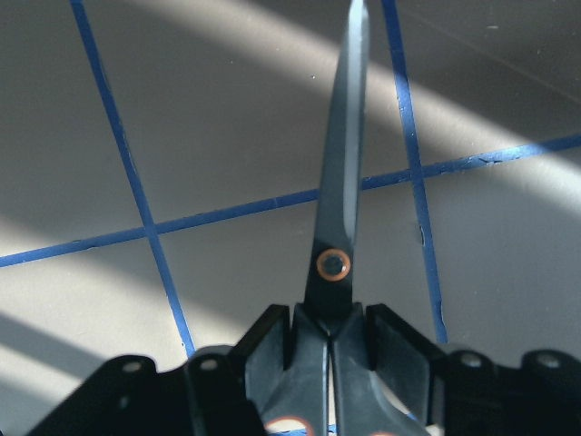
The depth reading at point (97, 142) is 36 centimetres.
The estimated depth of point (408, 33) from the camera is 32 centimetres.
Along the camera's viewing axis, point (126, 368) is 10 centimetres out.
